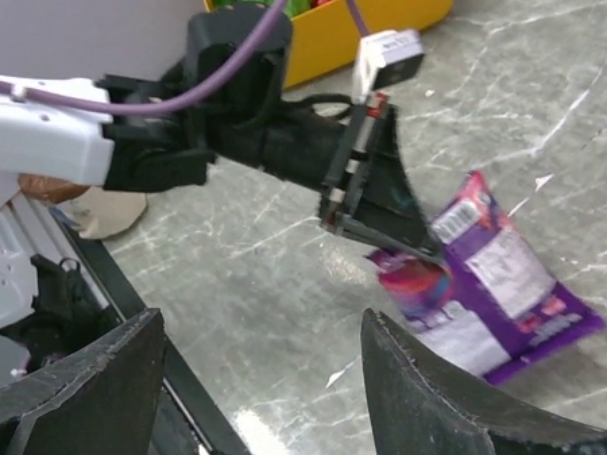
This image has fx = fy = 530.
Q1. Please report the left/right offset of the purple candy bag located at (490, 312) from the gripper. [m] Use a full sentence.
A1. The side-to-side move that centers the gripper on the purple candy bag located at (490, 312) is 0.168m right.

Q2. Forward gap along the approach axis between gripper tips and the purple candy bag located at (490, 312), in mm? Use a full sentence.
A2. The gripper's remaining advance to be level with the purple candy bag located at (490, 312) is 151mm.

